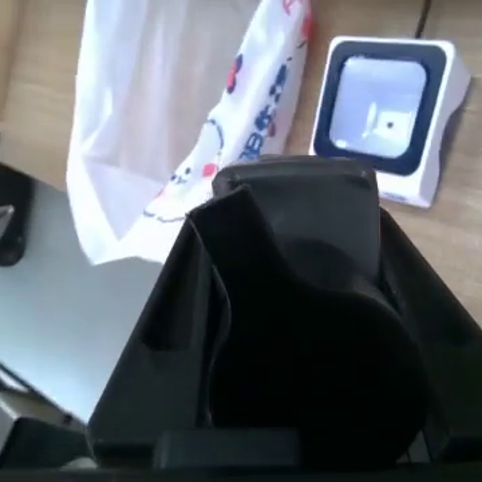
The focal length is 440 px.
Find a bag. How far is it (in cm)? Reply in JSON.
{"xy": [161, 52], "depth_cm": 44.1}
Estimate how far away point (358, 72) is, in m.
0.327
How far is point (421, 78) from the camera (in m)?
0.301
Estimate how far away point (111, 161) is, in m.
0.439
